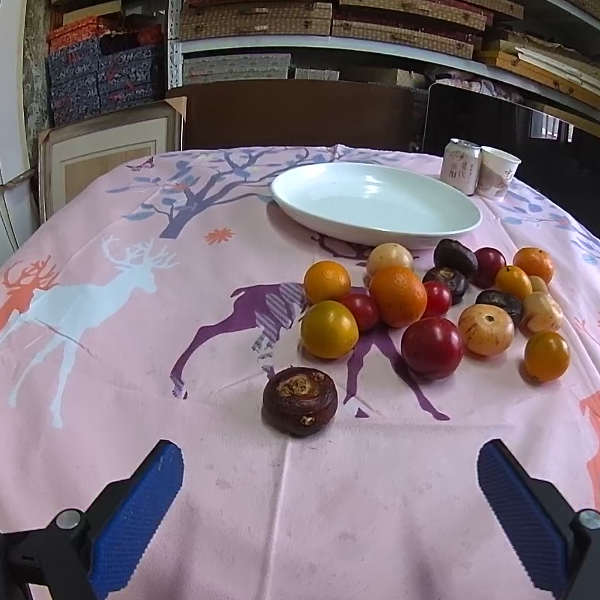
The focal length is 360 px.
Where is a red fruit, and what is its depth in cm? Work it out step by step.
Pixel: (430, 345)
Opposite edges: (419, 320), (447, 376)
Size in the image = √((447 - 419)² + (376 - 320)²) = 63 px
True size ≈ 4.0 cm
Depth = focal length · true size / size in the image = 360 · 4.0 / 63 = 22.9 cm
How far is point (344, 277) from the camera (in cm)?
26.9
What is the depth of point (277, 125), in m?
1.099
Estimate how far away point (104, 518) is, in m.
0.066
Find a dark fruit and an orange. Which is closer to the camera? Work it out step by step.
Dark fruit: pixel (300, 398), depth ≈ 19.1 cm
Orange: pixel (398, 290), depth ≈ 25.0 cm
Compare the depths: 19.1 < 25.0
Answer: dark fruit
